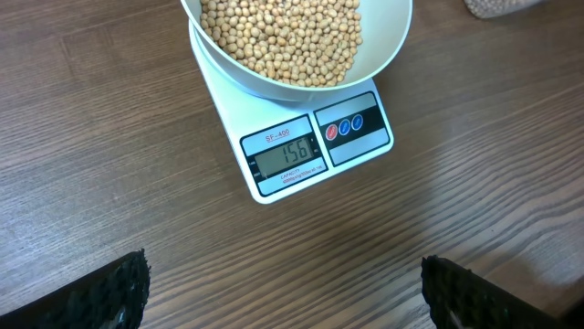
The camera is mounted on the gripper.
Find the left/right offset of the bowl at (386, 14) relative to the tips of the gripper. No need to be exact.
8 centimetres to the right.
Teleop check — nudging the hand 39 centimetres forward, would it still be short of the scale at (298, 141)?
No.
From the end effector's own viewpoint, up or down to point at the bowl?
Up.
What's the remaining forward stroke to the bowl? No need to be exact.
About 20 centimetres.
